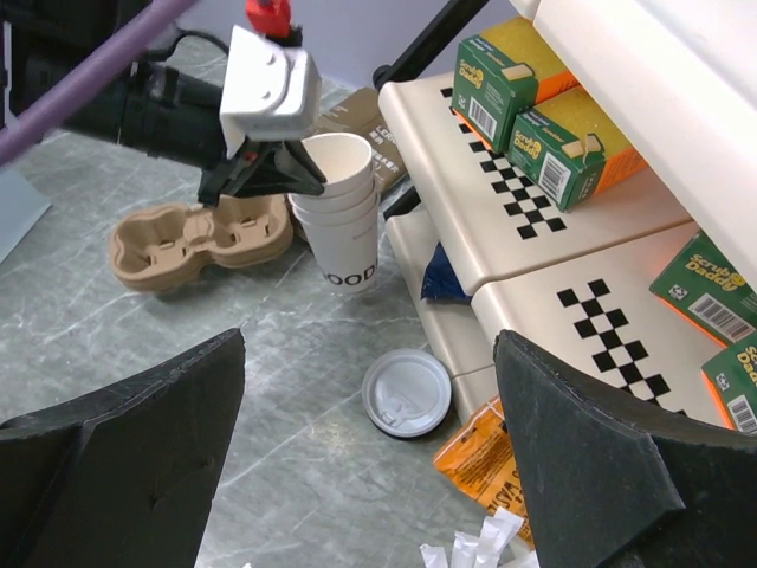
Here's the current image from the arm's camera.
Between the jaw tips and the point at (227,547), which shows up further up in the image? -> The jaw tips
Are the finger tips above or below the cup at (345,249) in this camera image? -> Below
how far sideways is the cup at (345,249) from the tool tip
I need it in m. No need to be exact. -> Left: 0.04 meters
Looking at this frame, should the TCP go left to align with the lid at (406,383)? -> No
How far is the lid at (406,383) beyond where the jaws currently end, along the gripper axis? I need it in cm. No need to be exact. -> Around 15 centimeters
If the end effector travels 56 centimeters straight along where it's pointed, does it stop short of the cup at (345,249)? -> No
